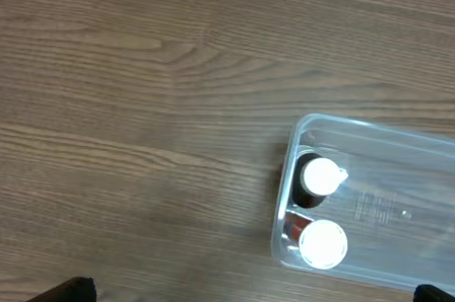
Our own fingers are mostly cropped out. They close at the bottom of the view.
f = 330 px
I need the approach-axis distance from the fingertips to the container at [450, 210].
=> Estimated 257 mm.
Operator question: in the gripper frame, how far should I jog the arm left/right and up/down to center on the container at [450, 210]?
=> To center the container at [450, 210] on the tool axis, the gripper moves 230 mm to the right and 127 mm down.
